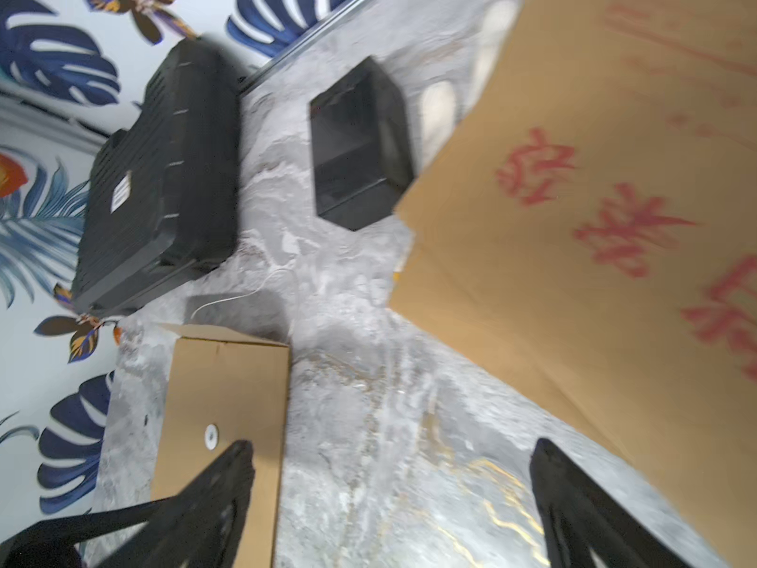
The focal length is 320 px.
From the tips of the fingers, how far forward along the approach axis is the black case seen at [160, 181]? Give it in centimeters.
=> 30.5 cm
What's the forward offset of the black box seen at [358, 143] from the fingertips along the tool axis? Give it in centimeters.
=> 18.6 cm
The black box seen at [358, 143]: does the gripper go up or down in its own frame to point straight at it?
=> up
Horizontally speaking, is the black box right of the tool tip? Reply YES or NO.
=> NO
